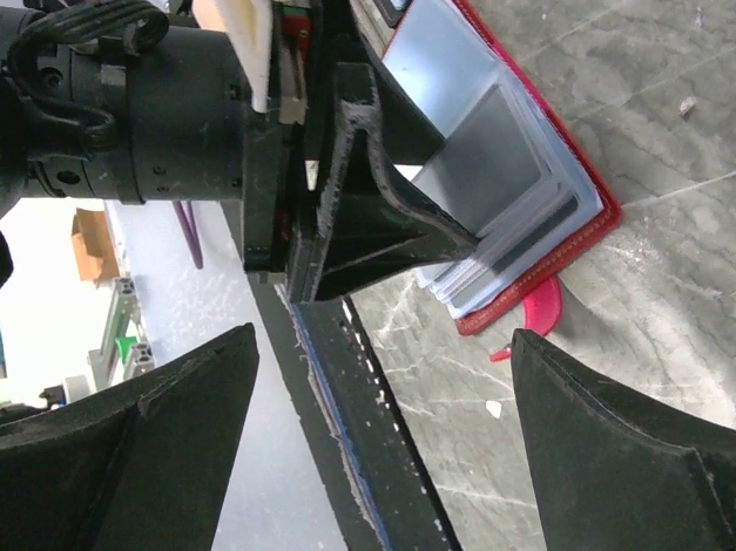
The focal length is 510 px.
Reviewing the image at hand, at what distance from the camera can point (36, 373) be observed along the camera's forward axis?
93.21 inches

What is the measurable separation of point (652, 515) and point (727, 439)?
0.015 meters

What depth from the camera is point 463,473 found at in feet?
0.916

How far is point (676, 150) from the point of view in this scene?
0.175 meters

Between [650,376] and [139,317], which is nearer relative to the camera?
[650,376]

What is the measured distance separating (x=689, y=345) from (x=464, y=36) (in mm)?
163

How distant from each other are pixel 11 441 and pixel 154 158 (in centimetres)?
10.9

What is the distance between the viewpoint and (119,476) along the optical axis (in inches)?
3.15

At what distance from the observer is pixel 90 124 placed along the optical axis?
15.0 centimetres

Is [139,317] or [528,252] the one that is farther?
[139,317]

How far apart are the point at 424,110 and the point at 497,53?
0.152 feet

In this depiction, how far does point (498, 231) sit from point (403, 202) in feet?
0.233

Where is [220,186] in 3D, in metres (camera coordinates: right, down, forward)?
(-0.048, -0.029, 0.171)

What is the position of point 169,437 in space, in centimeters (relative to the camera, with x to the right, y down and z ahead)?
(-3.6, 3.0, 9.6)

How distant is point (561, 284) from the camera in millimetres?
218

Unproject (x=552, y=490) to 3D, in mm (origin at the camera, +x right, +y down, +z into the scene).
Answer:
(39, 45, 105)

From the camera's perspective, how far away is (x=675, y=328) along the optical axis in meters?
0.181

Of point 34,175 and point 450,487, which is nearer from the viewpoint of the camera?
point 34,175

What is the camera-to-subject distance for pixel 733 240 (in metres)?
0.163

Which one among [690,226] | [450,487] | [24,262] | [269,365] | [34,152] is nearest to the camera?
[34,152]

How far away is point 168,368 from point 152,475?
0.026 metres

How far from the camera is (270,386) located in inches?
18.00

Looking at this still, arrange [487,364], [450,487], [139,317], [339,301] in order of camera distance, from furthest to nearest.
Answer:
[139,317] → [339,301] → [450,487] → [487,364]
